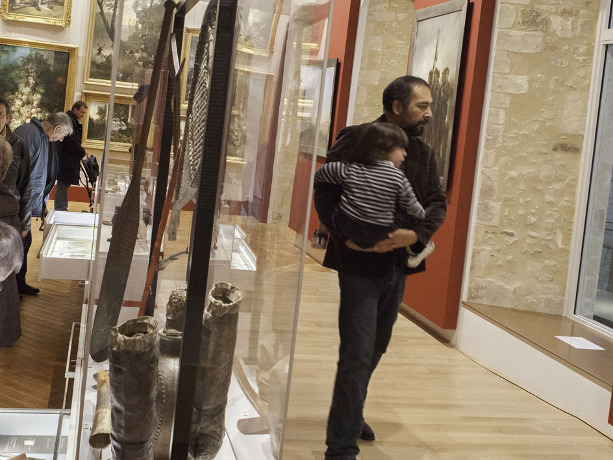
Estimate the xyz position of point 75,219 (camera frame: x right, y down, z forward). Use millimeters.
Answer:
(-1693, -84, 5830)

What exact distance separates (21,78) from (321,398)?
11.0 meters

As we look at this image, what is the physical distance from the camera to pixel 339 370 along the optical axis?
149 inches

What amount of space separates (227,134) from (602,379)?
3860mm

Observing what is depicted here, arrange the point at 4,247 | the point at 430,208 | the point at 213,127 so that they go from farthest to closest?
the point at 430,208 > the point at 4,247 > the point at 213,127

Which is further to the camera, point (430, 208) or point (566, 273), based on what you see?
point (566, 273)

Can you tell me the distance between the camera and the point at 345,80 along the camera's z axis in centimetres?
1097

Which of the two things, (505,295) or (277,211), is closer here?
(277,211)

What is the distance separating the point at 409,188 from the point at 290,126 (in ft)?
5.12

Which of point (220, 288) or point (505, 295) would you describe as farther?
point (505, 295)

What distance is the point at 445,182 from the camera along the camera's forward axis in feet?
23.6

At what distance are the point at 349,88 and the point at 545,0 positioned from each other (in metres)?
4.46

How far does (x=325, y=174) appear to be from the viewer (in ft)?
11.9

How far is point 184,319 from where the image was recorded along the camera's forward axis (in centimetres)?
212

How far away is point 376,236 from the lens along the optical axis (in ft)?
11.7

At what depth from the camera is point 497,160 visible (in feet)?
22.4

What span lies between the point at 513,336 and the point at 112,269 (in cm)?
445

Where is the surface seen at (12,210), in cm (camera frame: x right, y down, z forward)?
(-129, -9, 349)

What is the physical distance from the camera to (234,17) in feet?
6.40

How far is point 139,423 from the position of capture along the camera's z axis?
2020 millimetres

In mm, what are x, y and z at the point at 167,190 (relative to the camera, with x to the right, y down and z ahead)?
(-383, -112, 2195)

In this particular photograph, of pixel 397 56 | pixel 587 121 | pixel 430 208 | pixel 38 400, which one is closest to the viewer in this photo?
pixel 430 208

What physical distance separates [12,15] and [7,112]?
8.72 metres
